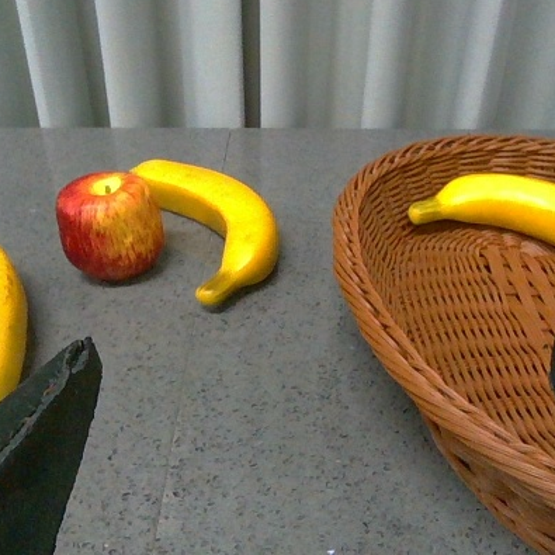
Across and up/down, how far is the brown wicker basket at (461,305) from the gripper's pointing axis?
right by 4.4 in, down by 5.6 in

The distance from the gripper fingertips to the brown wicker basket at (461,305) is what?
10.5 in

